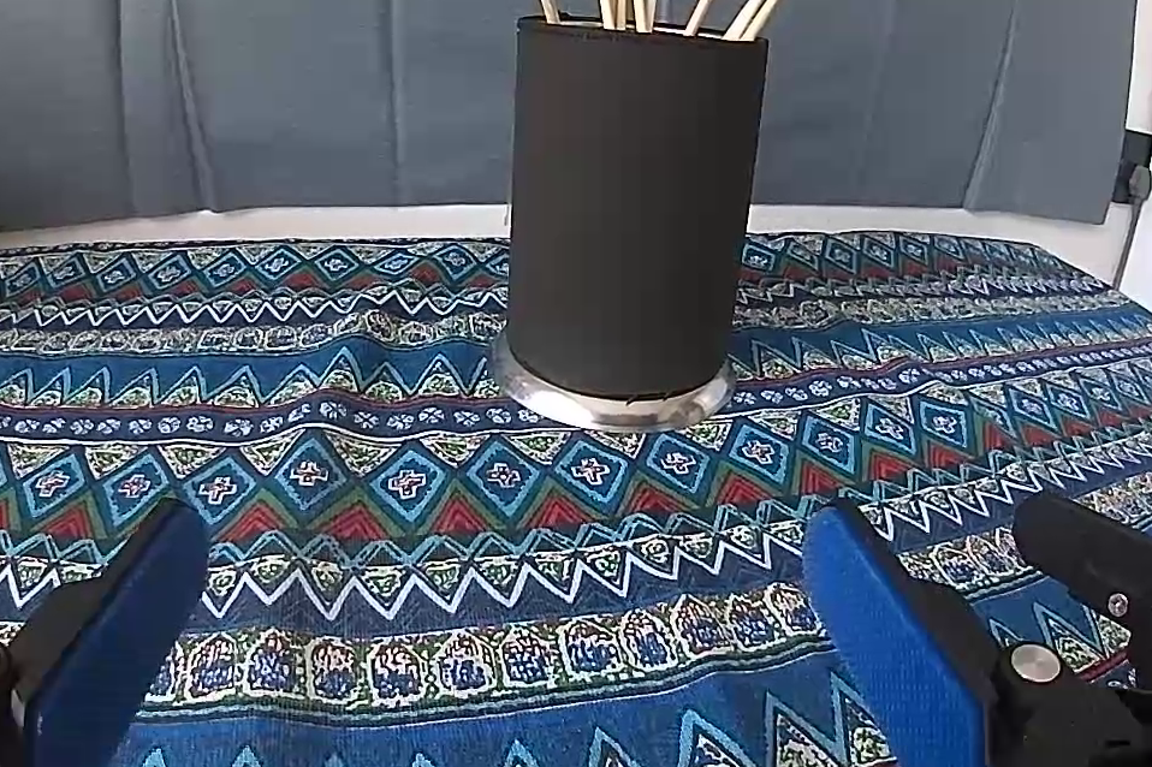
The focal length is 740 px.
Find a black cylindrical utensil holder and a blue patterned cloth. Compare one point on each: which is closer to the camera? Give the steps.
Black cylindrical utensil holder: pixel (634, 141), depth ≈ 27.0 cm
Blue patterned cloth: pixel (500, 765), depth ≈ 16.6 cm
Comparison: 16.6 < 27.0
Closer to the camera: blue patterned cloth
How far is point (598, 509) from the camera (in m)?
0.26
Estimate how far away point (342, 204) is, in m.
0.55
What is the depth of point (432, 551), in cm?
24.1
